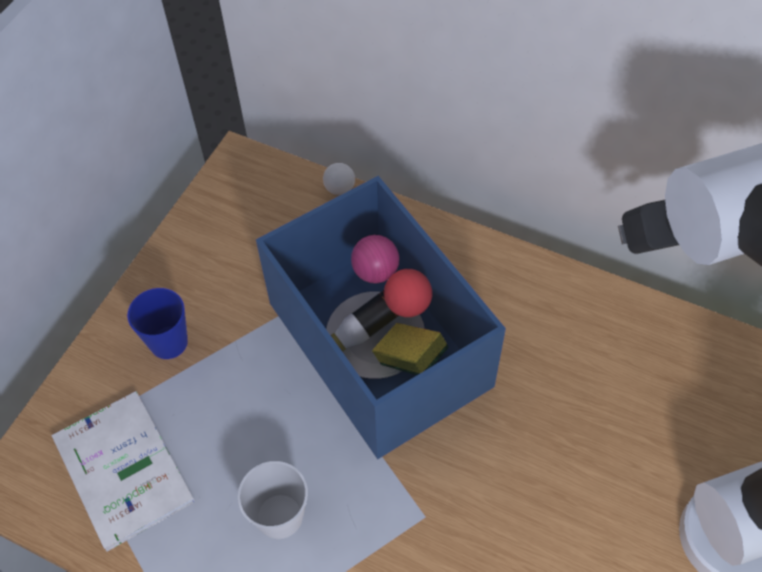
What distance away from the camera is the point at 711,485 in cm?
112.7

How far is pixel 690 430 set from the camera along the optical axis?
4.345ft

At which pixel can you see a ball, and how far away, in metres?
(408, 293), 1.291 metres

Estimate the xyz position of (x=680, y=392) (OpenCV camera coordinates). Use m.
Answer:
(0.426, 0.151, 1.355)

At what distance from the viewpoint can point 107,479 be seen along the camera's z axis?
128.6 cm

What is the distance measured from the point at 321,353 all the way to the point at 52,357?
0.52m

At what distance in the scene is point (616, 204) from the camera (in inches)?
56.09

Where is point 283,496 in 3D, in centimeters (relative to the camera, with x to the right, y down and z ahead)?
(-13.1, 28.2, 127.9)

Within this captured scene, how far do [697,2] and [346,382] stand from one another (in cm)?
62.6

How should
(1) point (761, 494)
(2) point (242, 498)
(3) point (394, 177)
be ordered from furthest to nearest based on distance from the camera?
(3) point (394, 177) > (2) point (242, 498) > (1) point (761, 494)

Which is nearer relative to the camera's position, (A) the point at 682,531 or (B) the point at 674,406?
(A) the point at 682,531

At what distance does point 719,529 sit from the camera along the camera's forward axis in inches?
44.79

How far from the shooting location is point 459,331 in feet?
4.45

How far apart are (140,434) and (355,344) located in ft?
1.06

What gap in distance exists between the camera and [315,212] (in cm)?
132.4

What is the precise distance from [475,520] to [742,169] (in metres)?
0.58

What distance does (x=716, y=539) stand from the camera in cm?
115.3

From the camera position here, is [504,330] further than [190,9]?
No
